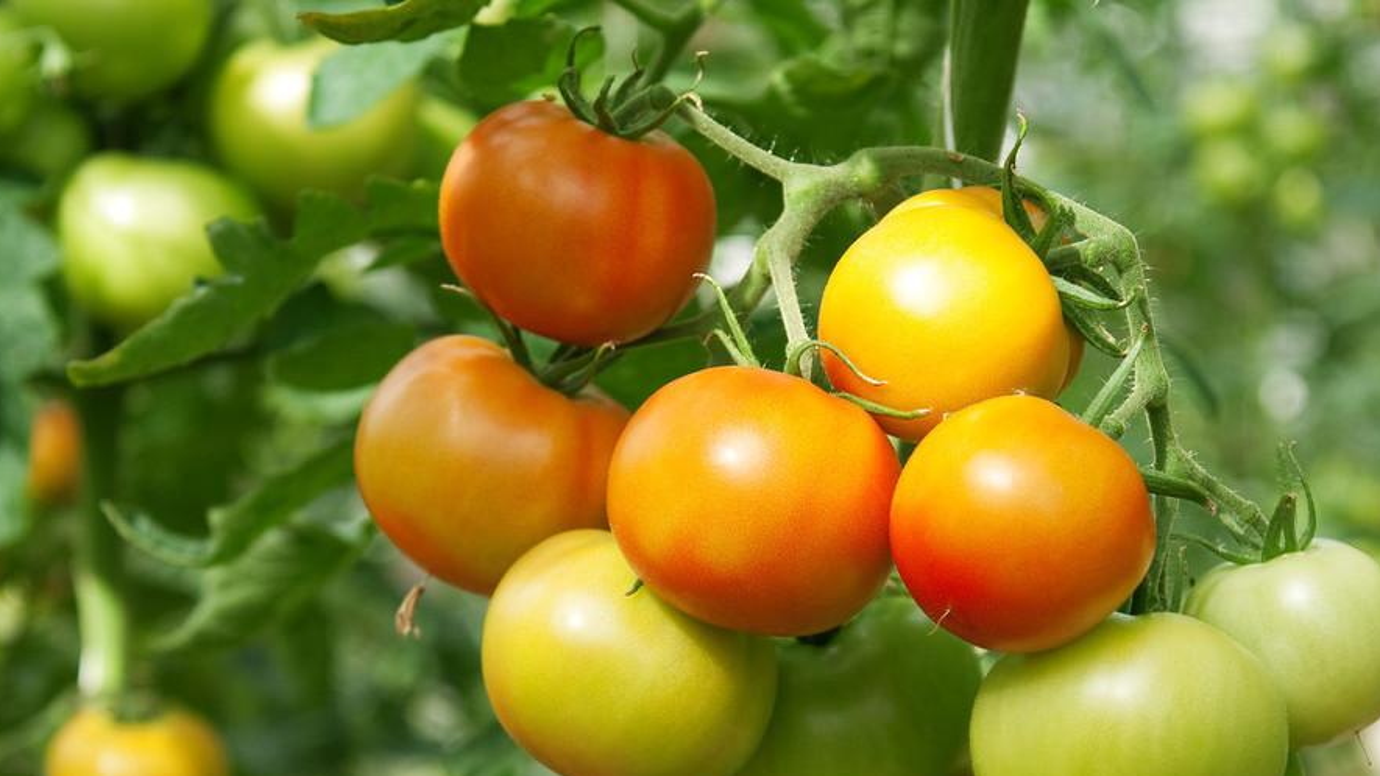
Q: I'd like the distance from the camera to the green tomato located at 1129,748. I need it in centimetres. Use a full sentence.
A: From where the picture was taken, the green tomato located at 1129,748 is about 63.3 cm away.
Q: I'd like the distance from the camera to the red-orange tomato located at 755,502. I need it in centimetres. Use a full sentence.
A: From where the picture was taken, the red-orange tomato located at 755,502 is about 63.9 cm away.
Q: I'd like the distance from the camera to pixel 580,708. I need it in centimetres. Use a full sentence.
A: From where the picture was taken, pixel 580,708 is about 67.8 cm away.
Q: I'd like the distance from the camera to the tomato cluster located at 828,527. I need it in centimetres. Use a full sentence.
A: From where the picture was taken, the tomato cluster located at 828,527 is about 64.5 cm away.
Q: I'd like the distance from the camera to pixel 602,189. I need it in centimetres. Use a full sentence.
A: From where the picture was taken, pixel 602,189 is about 69.2 cm away.
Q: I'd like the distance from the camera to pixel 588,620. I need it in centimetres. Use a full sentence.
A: From where the picture was taken, pixel 588,620 is about 67.5 cm away.
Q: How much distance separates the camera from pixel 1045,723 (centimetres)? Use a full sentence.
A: The distance from the camera to pixel 1045,723 comes out to 64.4 cm.
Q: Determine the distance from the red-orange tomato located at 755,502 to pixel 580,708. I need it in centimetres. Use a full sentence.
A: The estimated distance from pixel 580,708 to the red-orange tomato located at 755,502 is 7.2 cm.
